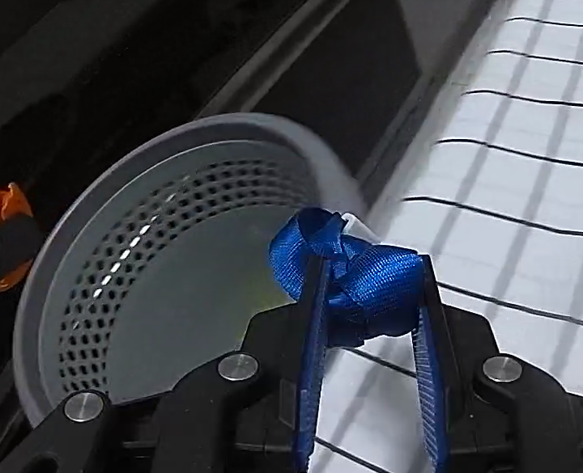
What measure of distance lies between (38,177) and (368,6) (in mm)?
540

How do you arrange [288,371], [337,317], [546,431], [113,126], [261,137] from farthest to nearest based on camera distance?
[113,126] > [261,137] > [337,317] > [288,371] > [546,431]

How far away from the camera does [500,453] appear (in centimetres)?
6.5

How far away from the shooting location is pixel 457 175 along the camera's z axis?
270 mm

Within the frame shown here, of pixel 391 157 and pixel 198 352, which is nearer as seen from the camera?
pixel 198 352

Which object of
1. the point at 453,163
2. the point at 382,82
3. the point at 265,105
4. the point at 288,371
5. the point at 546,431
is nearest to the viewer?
the point at 546,431

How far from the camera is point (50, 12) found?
1.213ft

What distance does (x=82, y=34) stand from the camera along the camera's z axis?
1.315 ft

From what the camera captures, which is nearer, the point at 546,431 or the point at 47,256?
the point at 546,431

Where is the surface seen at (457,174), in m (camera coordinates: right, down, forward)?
(0.094, -0.034, 0.270)

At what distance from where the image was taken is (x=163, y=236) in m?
0.435

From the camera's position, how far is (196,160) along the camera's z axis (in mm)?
395

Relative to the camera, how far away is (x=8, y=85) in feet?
1.201

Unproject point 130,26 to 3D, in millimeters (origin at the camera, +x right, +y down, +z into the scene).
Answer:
(-162, -195, 433)

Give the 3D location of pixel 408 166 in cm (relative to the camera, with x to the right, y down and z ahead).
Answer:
(20.9, -12.5, 86.7)

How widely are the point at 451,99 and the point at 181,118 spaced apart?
2.018 feet

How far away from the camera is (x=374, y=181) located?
84.1 centimetres

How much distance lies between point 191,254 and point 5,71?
0.771 ft

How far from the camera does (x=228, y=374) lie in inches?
3.17

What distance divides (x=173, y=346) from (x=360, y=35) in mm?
519

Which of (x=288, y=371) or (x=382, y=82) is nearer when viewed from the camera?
(x=288, y=371)

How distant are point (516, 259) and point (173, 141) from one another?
27.1cm

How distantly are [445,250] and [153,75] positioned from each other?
357mm
